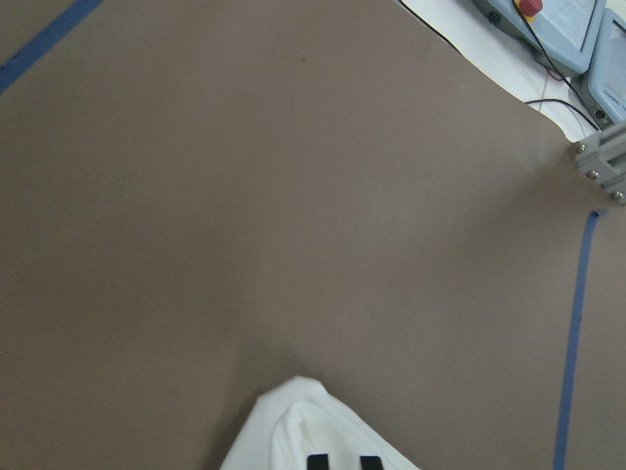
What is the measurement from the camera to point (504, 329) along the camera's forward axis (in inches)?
12.47

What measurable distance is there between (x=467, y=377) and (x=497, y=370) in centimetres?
2.7

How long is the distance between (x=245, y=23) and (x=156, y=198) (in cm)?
14.4

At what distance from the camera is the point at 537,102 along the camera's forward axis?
604 millimetres

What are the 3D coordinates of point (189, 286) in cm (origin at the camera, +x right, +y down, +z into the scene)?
(-6.5, 2.5, 23.7)

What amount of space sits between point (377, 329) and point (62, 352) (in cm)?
16.7

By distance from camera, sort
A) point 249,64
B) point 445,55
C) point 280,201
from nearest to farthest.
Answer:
point 280,201 → point 249,64 → point 445,55

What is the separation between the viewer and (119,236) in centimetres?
23.0

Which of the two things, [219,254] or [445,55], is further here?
[445,55]

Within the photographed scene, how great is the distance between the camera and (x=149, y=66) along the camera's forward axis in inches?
10.55

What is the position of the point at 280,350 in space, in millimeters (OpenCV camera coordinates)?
(-18, 61, 246)

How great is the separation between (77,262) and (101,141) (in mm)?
68

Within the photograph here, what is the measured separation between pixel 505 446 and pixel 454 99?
0.261 metres

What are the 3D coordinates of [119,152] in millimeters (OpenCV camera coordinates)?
(-104, -46, 244)

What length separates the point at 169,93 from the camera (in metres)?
0.268

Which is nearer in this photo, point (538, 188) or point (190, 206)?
point (190, 206)

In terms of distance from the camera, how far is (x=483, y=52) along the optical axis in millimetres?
591

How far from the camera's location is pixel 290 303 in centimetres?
25.7

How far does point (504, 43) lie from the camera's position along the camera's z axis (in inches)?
24.30

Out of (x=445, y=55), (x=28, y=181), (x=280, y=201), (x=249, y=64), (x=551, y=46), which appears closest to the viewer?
(x=28, y=181)

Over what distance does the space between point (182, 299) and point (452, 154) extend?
9.15 inches

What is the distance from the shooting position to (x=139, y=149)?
0.249 meters

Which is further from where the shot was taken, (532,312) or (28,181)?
(532,312)
